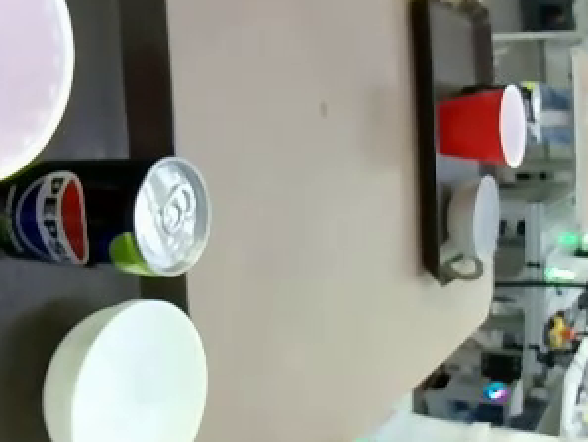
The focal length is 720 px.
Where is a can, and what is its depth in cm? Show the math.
Position in the image: (125, 215)
Endpoints: (94, 161), (94, 264)
Span in the image = 264 - 161 = 103 px
Actual span ≈ 4.7 cm
Distance = focal length × actual span / span in the image = 720 × 4.7 / 103 = 32.9 cm
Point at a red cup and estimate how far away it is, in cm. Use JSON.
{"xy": [482, 125], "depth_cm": 85.7}
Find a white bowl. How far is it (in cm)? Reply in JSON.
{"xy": [125, 385], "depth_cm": 39.8}
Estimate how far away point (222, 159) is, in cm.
55.1
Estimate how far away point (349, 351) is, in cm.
74.3
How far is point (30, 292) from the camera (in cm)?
41.0
